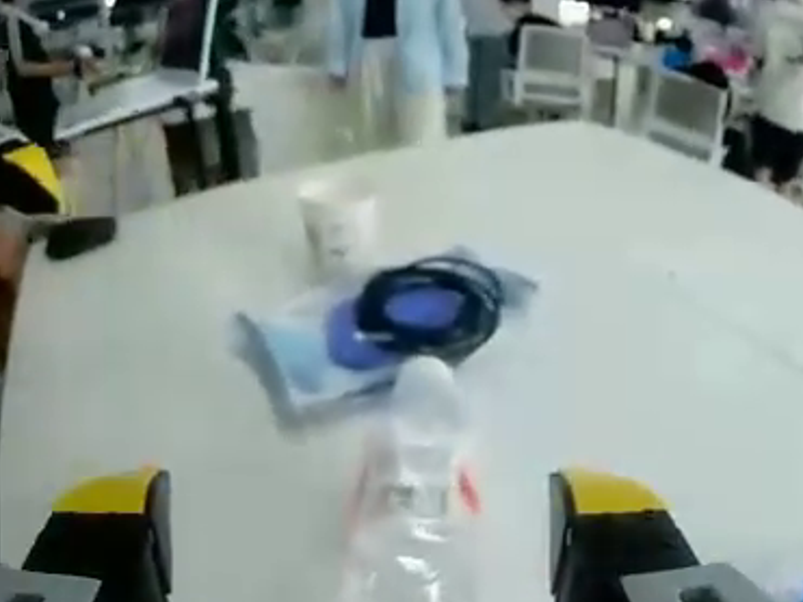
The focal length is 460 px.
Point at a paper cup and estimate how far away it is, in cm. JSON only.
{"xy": [338, 208], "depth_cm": 36.2}
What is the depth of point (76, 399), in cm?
28.0
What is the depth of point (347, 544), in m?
0.197
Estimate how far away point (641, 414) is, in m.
0.250
